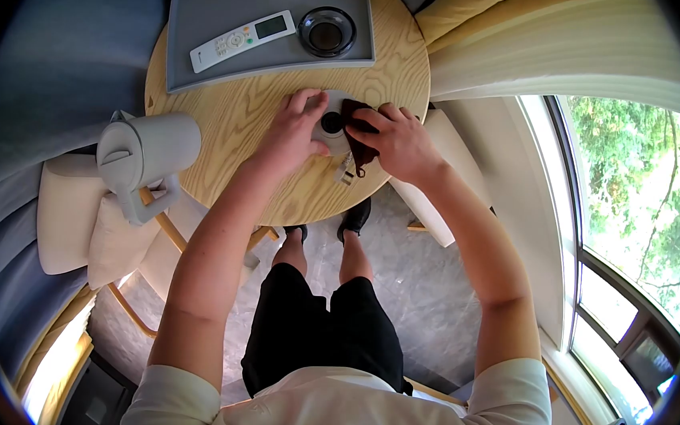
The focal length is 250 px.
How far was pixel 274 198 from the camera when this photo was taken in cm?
46.5

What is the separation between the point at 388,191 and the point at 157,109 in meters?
1.079

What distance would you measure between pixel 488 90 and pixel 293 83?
1.427ft

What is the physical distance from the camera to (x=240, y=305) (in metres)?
1.452

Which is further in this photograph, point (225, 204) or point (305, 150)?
point (305, 150)

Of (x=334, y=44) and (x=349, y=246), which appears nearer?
(x=334, y=44)

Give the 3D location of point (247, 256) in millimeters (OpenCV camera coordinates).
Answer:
(-344, 167, 866)

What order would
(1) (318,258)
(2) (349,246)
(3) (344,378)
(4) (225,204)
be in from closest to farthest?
(4) (225,204) → (3) (344,378) → (2) (349,246) → (1) (318,258)

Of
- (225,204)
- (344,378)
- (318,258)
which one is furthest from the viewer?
(318,258)

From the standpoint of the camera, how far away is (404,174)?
0.347 metres

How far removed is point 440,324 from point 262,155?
6.203ft

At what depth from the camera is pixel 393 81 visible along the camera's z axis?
404 mm

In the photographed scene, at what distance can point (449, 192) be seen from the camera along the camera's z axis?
0.324m

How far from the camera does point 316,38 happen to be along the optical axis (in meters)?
0.345

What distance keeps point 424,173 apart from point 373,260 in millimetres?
1091

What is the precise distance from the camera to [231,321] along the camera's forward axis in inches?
60.96

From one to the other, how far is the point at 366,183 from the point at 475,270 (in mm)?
260

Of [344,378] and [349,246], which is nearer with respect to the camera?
[344,378]

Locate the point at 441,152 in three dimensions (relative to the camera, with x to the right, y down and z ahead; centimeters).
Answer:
(36.1, -21.1, 79.9)

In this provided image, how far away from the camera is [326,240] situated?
1314mm

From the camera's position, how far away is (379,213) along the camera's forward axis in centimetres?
127.7

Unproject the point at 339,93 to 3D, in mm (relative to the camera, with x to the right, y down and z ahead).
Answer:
(0, -203, 385)

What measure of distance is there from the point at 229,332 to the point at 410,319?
137.1cm
